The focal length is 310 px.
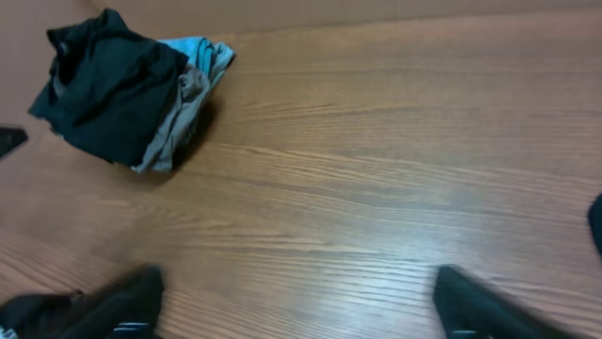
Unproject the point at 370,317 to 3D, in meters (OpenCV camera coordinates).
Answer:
(0.100, 0.207, 0.421)

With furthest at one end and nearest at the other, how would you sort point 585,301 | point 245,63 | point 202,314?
point 245,63 > point 202,314 > point 585,301

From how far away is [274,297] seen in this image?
47.2 cm

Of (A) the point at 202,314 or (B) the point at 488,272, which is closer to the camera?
(B) the point at 488,272

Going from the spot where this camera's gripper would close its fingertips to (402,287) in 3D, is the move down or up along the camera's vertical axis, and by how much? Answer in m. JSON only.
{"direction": "down", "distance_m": 0.134}

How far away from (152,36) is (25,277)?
76.0 centimetres

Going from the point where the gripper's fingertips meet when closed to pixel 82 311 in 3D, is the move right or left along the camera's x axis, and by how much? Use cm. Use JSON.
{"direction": "left", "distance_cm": 4.5}

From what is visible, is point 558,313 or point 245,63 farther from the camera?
point 245,63

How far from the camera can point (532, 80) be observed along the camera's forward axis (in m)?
0.531

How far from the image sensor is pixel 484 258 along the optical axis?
41.6cm

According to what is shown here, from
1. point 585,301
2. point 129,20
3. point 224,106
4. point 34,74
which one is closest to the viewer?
point 585,301

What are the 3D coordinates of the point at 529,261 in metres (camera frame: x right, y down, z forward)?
(0.306, 0.123, 0.400)

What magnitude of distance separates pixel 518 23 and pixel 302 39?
0.463m

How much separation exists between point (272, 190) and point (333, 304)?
225 mm

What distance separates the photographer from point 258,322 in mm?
460

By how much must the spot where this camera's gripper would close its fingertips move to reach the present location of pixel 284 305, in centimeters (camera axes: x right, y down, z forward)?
(-2.0, 17.3, 36.7)

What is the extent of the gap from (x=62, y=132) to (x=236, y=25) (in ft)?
1.713

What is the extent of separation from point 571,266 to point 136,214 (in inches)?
28.72

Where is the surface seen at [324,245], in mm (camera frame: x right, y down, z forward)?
(43, 124, 490)

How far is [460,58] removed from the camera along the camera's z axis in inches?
23.58

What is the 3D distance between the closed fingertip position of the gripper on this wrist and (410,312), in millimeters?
386

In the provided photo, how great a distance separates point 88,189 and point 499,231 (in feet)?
2.729

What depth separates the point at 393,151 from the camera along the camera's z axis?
0.539m

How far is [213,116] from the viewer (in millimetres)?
719

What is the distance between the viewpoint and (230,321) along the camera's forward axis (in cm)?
47.2

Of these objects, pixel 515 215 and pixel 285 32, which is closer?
pixel 515 215

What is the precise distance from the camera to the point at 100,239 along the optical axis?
629 mm
